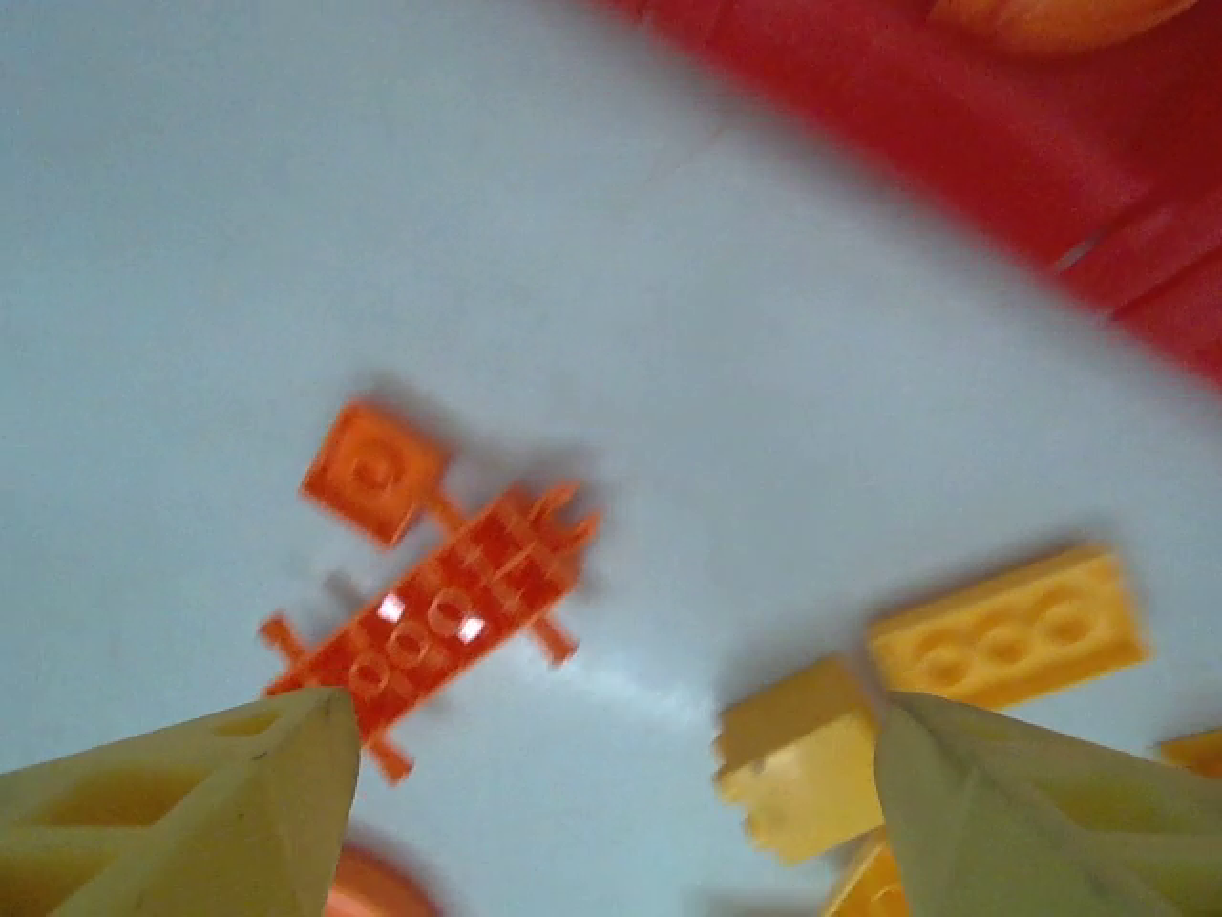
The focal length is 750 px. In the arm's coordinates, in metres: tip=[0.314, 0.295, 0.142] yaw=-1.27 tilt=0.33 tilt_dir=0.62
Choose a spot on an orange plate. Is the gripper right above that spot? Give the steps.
Orange plate: pixel (438, 621)
Going straight down, the gripper lands at: (661, 510)
Offset right in the image ≈ -0.059 m
Offset up in the image ≈ -0.029 m
Image right, in the arm's axes = (cos(yaw), sin(yaw)) = (cos(-1.27), sin(-1.27)) = (0.296, -0.955)
Image up, in the arm's axes = (-sin(yaw), cos(yaw)) = (0.955, 0.296)
Move = offset right × image right + offset up × image up = -0.059 × (0.296, -0.955) + (-0.029) × (0.955, 0.296) = (-0.045, 0.048) m
Goal = tip + move = (0.314, 0.295) + (-0.045, 0.048) = (0.269, 0.343) m
Distance to move = √((-0.045)² + 0.048²) = 0.066 m
Lined up (within 0.02 m)? 0.066 ≥ 0.02, so no
